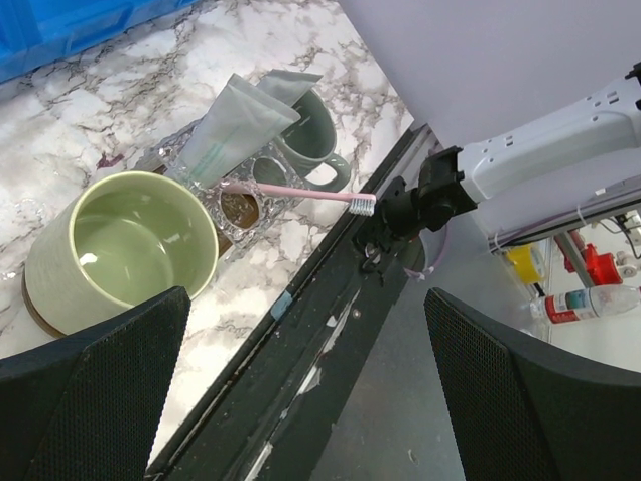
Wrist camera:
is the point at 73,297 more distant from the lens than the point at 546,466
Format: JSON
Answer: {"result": true}
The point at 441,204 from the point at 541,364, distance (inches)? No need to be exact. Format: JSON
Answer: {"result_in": 18}
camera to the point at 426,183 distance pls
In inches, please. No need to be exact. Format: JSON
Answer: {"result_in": 21}
